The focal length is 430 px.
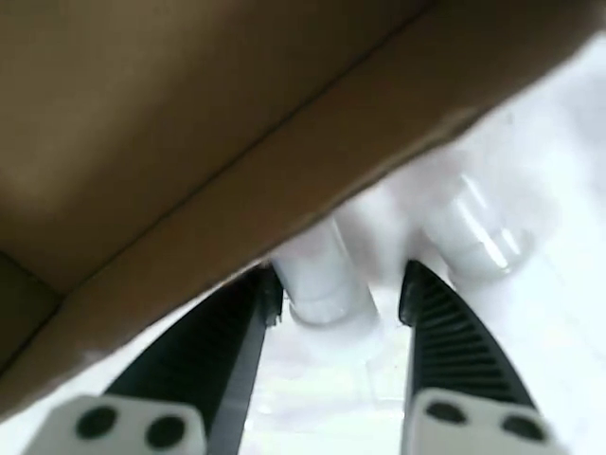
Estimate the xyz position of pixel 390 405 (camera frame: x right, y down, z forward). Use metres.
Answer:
(0.027, 0.061, 0.148)

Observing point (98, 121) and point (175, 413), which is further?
point (98, 121)

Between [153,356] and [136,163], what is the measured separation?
5.0cm

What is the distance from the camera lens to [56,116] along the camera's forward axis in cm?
10.8

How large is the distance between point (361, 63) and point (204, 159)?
4.6 centimetres

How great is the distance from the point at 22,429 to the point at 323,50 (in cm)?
18.7

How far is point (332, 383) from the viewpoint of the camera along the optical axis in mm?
146

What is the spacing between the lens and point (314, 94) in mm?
99

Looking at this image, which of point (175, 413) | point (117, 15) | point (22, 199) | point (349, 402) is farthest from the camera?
point (349, 402)

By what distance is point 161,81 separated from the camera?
10.1cm

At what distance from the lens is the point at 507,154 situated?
10.4 centimetres

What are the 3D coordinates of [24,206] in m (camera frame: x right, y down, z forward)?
(-0.082, -0.006, 0.122)

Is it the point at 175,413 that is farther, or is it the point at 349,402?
the point at 349,402

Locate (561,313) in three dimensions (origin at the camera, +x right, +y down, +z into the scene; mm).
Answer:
(72, 25, 124)

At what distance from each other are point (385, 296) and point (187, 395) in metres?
0.070

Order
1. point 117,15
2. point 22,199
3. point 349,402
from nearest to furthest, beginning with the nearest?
point 117,15, point 22,199, point 349,402

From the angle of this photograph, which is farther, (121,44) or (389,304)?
(389,304)

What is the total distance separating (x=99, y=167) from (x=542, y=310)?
12.9 cm

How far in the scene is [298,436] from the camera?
161 mm

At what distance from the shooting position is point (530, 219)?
0.364 ft

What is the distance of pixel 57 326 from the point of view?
114 millimetres

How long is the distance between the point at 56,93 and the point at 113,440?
82 millimetres

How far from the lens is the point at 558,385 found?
0.138 m
